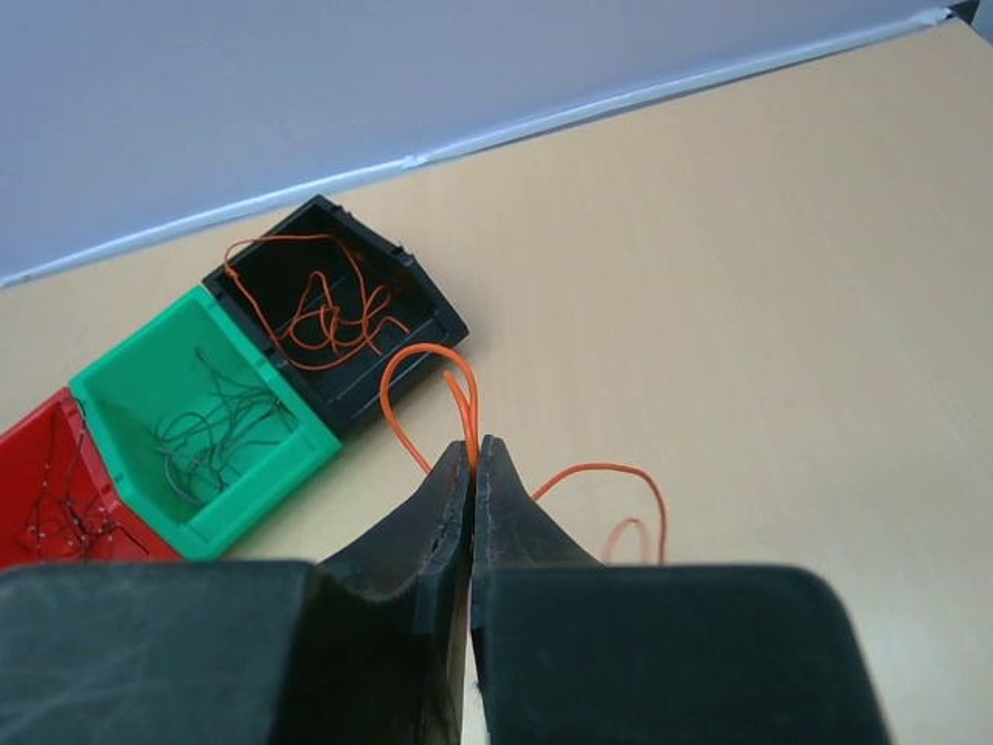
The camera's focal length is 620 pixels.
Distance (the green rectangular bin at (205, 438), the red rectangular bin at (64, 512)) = 12.0 cm
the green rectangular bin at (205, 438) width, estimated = 11.7 cm
